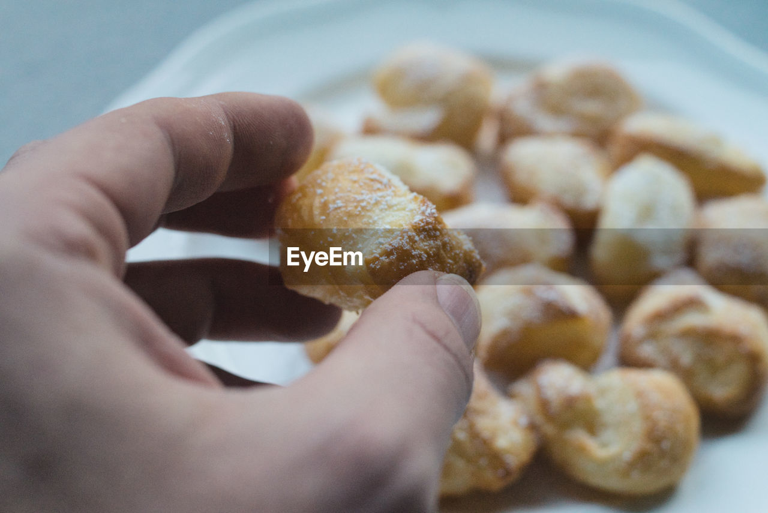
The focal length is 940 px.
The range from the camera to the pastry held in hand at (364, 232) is 7.5 inches.
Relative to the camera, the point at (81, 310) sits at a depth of 5.5 inches.
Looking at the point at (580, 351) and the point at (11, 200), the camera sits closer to the point at (11, 200).
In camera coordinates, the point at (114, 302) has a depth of 5.6 inches.
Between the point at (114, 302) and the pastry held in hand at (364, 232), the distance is 2.5 inches.
